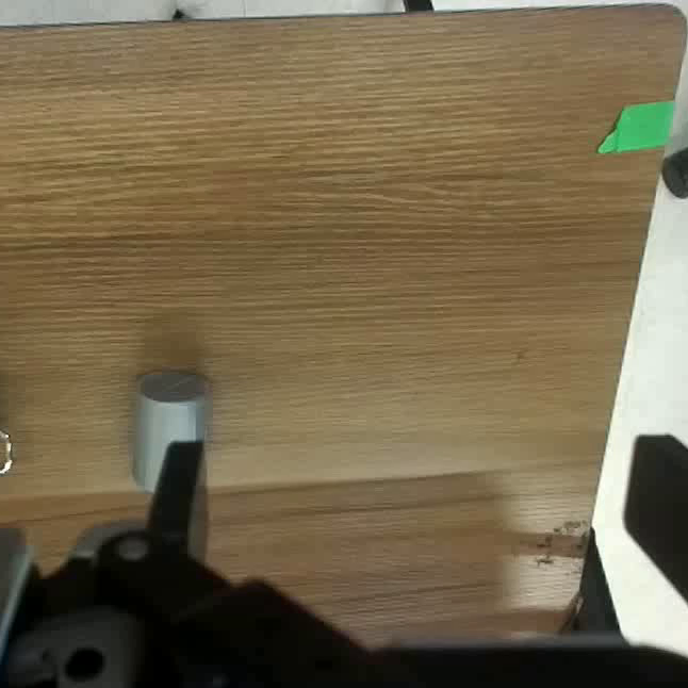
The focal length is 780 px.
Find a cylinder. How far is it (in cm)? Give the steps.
Location: (175, 392)
Edges: (133, 430), (206, 433)
Size in pixels = √((206 − 133)² + (433 − 430)²) = 73 px
Real size ≈ 4.3 cm
Depth = focal length × real size / size in pixels = 780 × 4.3 / 73 = 45.9 cm
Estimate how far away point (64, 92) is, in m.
0.391
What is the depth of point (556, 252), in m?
0.453
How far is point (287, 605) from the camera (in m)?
0.095
